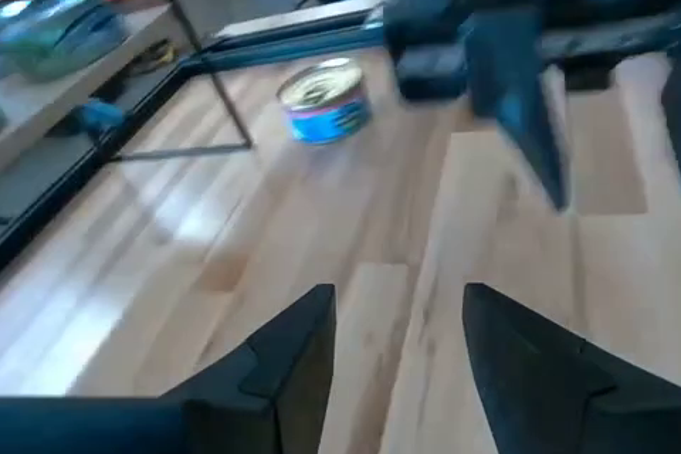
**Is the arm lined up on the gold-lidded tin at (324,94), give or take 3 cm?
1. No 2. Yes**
1

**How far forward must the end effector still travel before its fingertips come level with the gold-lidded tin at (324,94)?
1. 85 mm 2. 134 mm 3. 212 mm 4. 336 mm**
4

